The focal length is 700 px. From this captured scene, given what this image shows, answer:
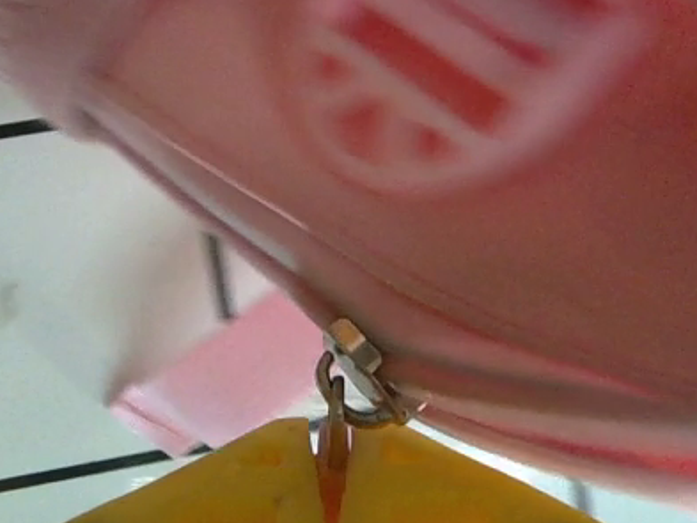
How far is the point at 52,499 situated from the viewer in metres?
0.21

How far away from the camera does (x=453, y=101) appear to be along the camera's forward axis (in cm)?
14.1

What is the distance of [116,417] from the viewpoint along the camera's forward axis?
0.20 metres

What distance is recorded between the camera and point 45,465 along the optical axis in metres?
0.20

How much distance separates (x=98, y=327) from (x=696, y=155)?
6.22 inches

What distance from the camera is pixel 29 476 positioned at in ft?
0.67

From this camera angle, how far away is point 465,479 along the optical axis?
77 mm

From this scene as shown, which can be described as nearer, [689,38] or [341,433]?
[341,433]

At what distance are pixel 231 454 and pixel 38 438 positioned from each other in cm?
14.5

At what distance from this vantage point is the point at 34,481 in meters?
0.20

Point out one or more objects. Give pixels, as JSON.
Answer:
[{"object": "metal zipper slider", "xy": [355, 373]}]

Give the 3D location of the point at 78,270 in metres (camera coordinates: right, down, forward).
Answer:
(-0.076, 0.002, 0.195)

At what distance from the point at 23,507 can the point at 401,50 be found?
0.554 ft

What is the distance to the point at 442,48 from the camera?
0.14 m

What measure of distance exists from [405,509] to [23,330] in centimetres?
15.6

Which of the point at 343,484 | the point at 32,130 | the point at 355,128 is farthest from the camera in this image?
the point at 32,130

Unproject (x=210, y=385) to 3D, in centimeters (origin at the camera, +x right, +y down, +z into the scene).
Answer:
(-4.1, 3.6, 20.7)

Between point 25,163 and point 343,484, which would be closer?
point 343,484
